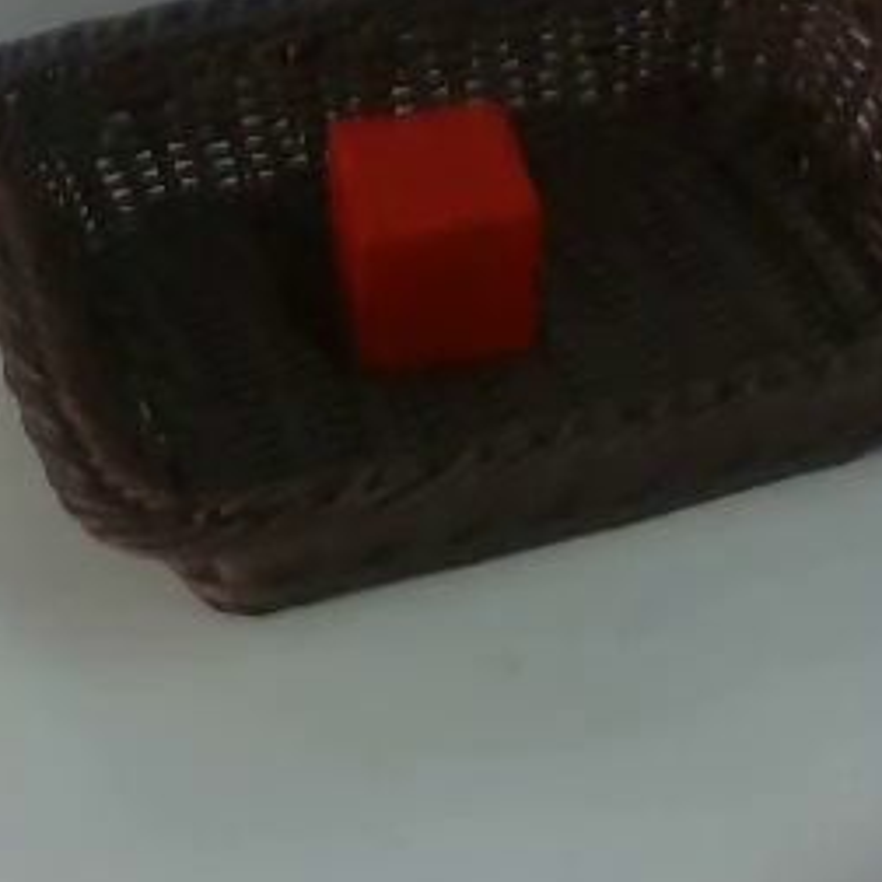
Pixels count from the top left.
| the red cube span across | 2.1 inches |
| depth to the red cube | 22.1 inches |
